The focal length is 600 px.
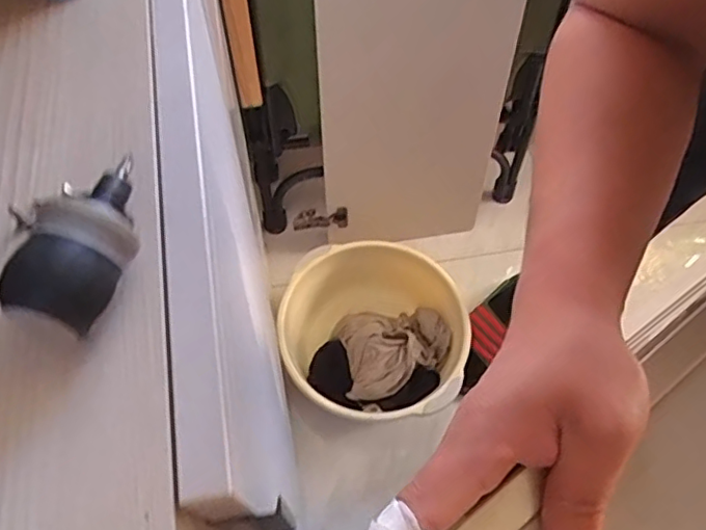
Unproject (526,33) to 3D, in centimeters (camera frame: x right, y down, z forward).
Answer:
(28.6, -38.1, 99.1)

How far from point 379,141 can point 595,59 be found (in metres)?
0.69

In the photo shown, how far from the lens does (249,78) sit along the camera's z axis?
37.51 inches

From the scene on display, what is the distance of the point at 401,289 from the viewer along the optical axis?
118.0 cm

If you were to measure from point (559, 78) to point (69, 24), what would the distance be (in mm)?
279

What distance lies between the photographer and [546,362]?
262mm

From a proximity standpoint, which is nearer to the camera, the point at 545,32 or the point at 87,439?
the point at 87,439

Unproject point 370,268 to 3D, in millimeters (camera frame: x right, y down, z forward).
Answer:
(35, 7, 1211)

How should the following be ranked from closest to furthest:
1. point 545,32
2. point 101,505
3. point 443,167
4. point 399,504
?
point 101,505, point 399,504, point 545,32, point 443,167

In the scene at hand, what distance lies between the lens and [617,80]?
0.36 m

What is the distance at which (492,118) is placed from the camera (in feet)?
3.61

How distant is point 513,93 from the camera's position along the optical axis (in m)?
1.10

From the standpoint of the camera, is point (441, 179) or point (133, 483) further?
point (441, 179)

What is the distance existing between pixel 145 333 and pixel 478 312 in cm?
103.8

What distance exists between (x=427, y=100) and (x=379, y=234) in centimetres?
34.6

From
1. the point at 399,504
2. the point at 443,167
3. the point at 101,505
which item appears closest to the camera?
the point at 101,505

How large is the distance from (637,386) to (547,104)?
187 millimetres

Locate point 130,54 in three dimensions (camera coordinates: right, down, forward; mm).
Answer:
(-113, -107, 306)

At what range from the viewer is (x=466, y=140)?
44.07 inches

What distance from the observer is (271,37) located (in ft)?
3.01

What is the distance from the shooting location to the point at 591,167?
0.34m

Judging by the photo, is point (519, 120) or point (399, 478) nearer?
point (399, 478)

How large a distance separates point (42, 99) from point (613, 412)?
292mm
